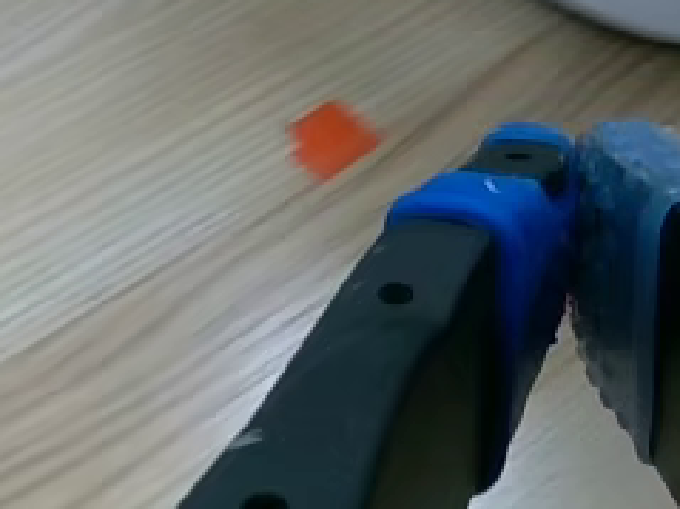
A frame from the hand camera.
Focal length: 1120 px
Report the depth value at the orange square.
27.5 centimetres from the camera.
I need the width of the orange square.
Best guess: 2.0 centimetres.
